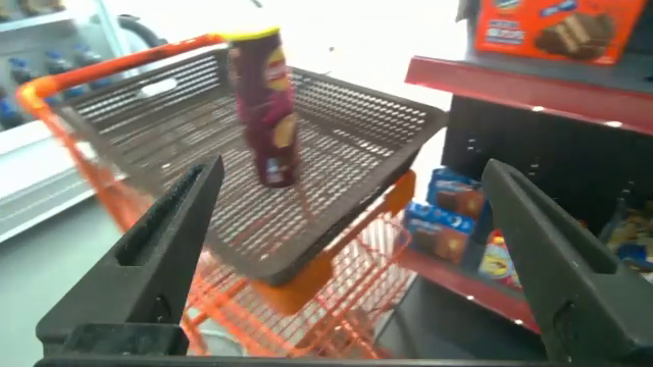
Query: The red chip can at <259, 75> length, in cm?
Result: 18cm
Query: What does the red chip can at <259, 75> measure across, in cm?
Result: 6cm
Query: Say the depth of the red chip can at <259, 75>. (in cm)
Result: 34cm
